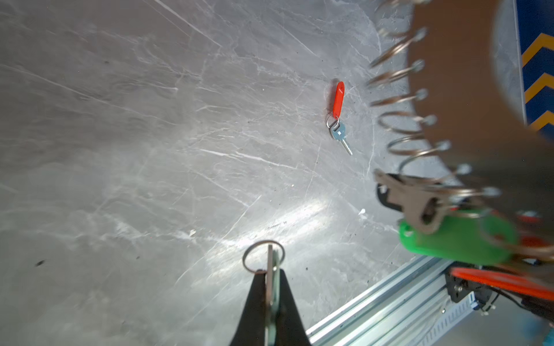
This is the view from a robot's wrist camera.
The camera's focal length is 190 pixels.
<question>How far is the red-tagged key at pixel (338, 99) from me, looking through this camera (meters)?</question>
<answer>0.269 meters</answer>
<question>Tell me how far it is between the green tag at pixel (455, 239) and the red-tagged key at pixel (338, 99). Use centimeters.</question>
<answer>23.1 centimeters</answer>
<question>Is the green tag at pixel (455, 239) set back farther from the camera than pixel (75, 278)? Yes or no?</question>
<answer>No</answer>
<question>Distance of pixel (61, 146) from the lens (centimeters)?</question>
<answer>18.7 centimeters</answer>
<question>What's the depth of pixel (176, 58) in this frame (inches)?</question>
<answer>8.4 inches</answer>
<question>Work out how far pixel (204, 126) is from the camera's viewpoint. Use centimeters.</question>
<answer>22.5 centimeters</answer>
